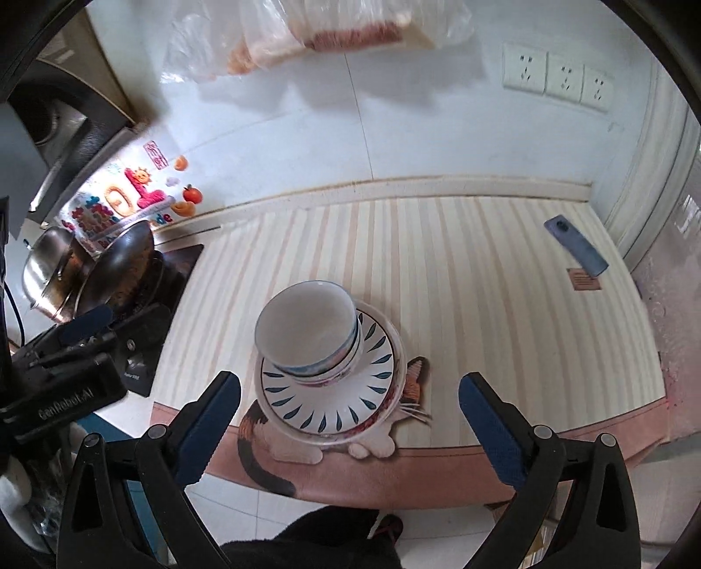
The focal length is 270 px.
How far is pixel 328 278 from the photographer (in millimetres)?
472

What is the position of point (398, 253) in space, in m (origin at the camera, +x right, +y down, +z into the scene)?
(0.085, -0.079, 0.471)

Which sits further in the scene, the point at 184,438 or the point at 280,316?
the point at 280,316

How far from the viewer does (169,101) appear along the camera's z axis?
0.339m

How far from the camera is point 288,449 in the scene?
1.069 feet

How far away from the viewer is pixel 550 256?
0.402 m

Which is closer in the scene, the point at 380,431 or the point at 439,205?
the point at 380,431

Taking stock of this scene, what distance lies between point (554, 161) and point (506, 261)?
0.282 meters

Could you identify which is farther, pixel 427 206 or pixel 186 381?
pixel 427 206

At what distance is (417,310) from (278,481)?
12.78 inches

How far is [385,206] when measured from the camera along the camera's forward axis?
0.545 meters

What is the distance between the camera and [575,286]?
1.179ft

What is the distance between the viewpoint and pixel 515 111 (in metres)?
0.337

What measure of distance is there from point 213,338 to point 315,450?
0.905 ft

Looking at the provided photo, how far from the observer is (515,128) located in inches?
14.47

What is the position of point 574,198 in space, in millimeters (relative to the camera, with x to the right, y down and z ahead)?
(539, -241, 454)

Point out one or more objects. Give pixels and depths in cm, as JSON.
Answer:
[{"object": "striped mat", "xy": [460, 285], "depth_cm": 41.3}, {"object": "leaf-patterned plate", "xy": [373, 372], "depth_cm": 33.8}]

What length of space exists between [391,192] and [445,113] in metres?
0.209
